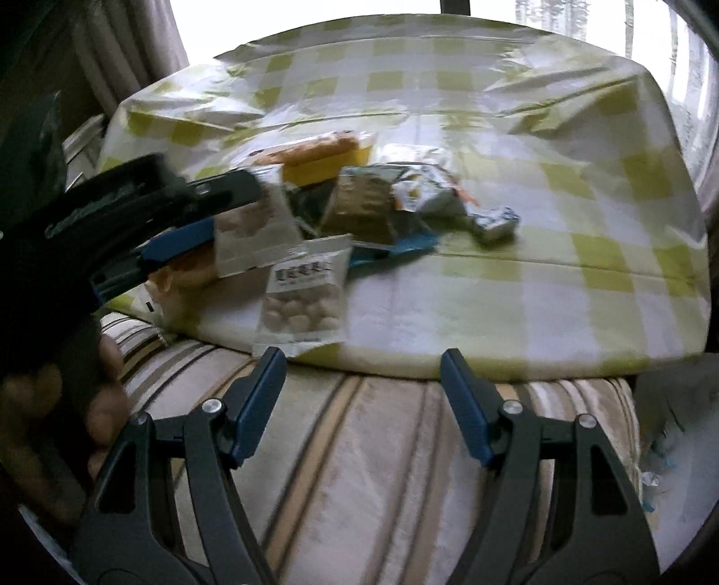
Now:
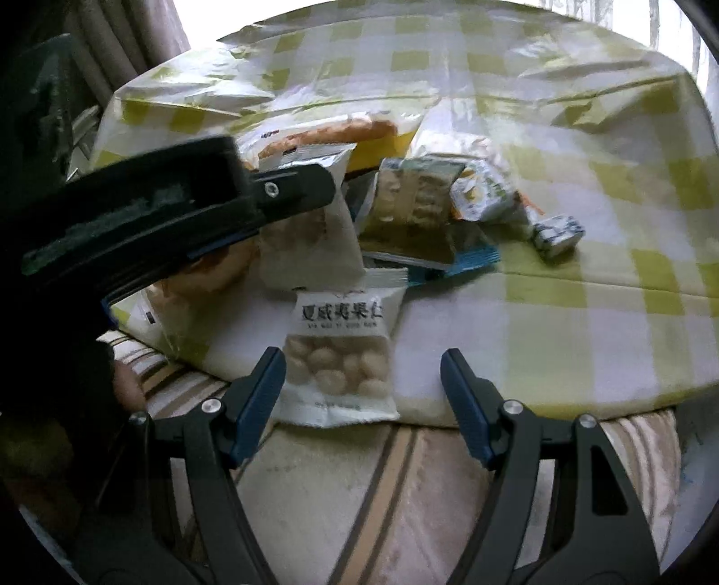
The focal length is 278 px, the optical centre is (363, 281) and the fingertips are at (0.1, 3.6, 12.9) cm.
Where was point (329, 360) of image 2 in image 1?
[296, 308]
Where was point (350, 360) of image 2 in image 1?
[311, 306]
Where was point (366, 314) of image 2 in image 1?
[319, 269]
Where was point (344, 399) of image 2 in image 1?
[308, 335]
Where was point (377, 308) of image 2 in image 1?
[327, 264]
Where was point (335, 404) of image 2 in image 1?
[301, 340]
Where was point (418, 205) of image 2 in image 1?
[365, 201]
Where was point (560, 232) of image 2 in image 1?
[493, 220]
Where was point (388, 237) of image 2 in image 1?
[343, 226]
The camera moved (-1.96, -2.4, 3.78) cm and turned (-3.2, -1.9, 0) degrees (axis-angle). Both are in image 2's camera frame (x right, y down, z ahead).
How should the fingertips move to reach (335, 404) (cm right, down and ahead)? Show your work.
Match in image 1: (301, 340)
Lens distortion: small
Corrected for the turn = (301, 340) rotated by (3.2, 1.9, 0) degrees = (311, 324)
Shift in y = 324 - 404 = -80 px
Pixels from centre = 324 - 281 = 43 px
Depth = (focal length · move down - pixels from centre · move ahead) / shift = (278 · (-2.4) - 43 · 3.78) / (-80) = (-667.2 - 162.54) / (-80) = -829.74 / (-80) = 10.4 cm
Right of the camera ≈ -1.2 cm
Down from the camera ≈ 5.0 cm
Offset = (right, down, depth) - fingertips = (-1.2, 5.0, 10.4) - (0.1, 3.6, 12.9) = (-1.3, 1.4, -2.5) cm
Between the fingers? maybe
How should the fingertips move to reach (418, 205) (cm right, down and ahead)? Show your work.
Match in image 1: (365, 201)
Lens distortion: small
Corrected for the turn = (365, 201) rotated by (3.2, 1.9, 0) degrees = (374, 184)
Shift in x = 374 - 418 = -44 px
Pixels from centre = 374 - 363 = 11 px
Depth = (focal length · move right - pixels from centre · move ahead) / shift = (278 · (-1.96) - 11 · 3.78) / (-44) = (-544.88 - 41.58) / (-44) = -586.46 / (-44) = 13.3 cm
Right of the camera ≈ 2.7 cm
Down from the camera ≈ -3.8 cm
Offset = (right, down, depth) - fingertips = (2.7, -3.8, 13.3) - (0.1, 3.6, 12.9) = (2.6, -7.4, 0.4) cm
Between the fingers? no
